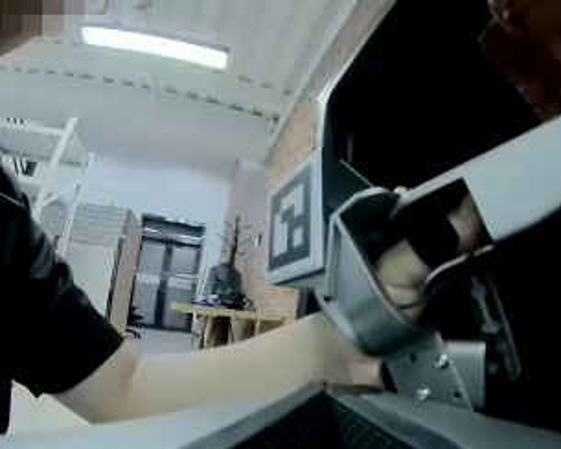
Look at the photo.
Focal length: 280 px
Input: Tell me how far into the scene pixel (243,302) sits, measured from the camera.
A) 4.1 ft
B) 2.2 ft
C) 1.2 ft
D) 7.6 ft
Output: D) 7.6 ft
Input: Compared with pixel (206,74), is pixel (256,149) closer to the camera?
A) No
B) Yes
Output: A) No
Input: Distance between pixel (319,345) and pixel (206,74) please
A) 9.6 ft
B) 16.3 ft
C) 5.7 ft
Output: A) 9.6 ft
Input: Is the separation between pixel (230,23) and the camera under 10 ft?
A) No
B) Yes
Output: B) Yes
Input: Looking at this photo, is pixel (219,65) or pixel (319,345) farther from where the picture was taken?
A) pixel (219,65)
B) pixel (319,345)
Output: A) pixel (219,65)
